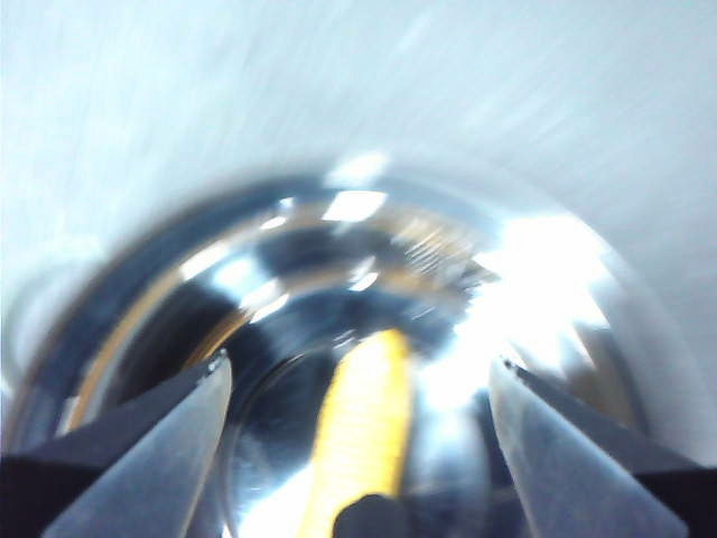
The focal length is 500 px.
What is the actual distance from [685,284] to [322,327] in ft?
0.713

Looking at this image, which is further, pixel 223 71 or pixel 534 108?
pixel 223 71

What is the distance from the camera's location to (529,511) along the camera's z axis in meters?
0.098

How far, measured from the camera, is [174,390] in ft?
0.326

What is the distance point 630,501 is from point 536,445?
0.027m

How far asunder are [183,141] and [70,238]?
0.100 m

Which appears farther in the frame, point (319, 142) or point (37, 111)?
point (37, 111)

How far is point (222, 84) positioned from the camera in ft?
1.197

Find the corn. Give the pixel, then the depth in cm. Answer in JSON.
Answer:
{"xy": [364, 430], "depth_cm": 25.2}

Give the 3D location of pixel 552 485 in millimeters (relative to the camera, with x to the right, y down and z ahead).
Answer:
(32, 38, 89)

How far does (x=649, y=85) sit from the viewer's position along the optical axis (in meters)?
0.335

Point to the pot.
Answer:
[168,303]

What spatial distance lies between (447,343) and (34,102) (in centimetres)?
34.9

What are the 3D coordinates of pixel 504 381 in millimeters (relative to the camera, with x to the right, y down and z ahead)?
(31, 26, 115)

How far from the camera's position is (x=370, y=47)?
36.2cm

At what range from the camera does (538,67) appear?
1.132 ft

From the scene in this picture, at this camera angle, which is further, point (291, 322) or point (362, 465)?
point (291, 322)

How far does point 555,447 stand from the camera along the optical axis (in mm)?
90

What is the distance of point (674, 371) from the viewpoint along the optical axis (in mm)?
290
